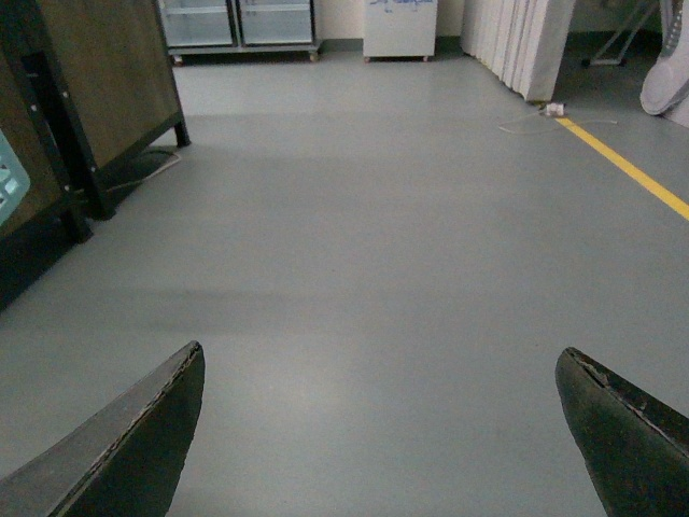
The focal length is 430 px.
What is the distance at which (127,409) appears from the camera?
0.244 ft

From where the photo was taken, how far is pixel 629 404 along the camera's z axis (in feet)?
0.254

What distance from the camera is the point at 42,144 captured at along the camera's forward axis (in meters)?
1.059

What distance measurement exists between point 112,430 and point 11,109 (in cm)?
121.8

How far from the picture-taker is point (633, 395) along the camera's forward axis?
79mm

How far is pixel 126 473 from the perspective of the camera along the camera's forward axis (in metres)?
0.070

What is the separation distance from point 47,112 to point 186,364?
4.380ft

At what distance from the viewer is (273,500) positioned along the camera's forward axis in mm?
617

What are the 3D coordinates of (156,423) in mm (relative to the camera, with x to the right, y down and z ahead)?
(-34, 29, 77)

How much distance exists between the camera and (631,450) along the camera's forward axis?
0.251 feet

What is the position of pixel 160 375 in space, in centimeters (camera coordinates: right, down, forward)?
(-3.6, 2.2, 8.3)

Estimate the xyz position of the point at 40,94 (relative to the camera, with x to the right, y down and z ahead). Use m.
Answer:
(-0.781, -0.435, 1.089)

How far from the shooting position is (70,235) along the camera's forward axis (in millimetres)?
1213

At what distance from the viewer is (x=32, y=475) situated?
6.2cm
